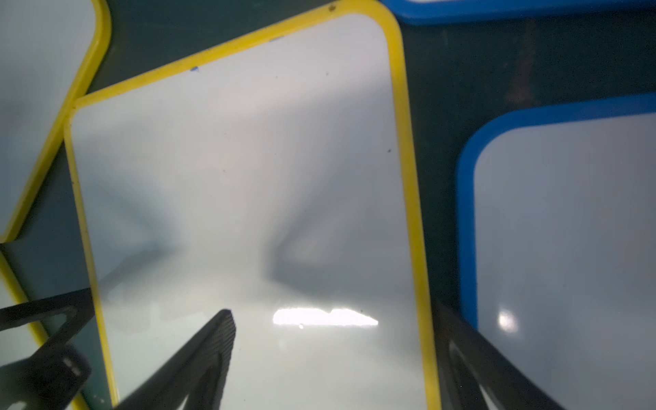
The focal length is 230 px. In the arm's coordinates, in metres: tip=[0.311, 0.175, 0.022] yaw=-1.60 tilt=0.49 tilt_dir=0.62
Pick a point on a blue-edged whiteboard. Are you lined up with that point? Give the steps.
Blue-edged whiteboard: at (557, 168)
Going straight down, the gripper lands at: (339, 304)
Error right in the picture ≈ 0.079 m
Error up in the picture ≈ 0.060 m
Picture right, in the arm's axes = (cos(yaw), sin(yaw)) = (cos(-1.60), sin(-1.60)) = (-0.029, -1.000)
Picture up, in the arm's axes = (-sin(yaw), cos(yaw)) = (1.000, -0.029)
Move = error right × picture right + error up × picture up = 0.079 × (-0.029, -1.000) + 0.060 × (1.000, -0.029) = (0.058, -0.081) m
Goal = tip + move = (0.311, 0.175) + (0.058, -0.081) = (0.369, 0.094) m
Distance to move = √(0.058² + (-0.081)²) = 0.100 m
Lined up (within 0.02 m)? 0.100 ≥ 0.02, so no
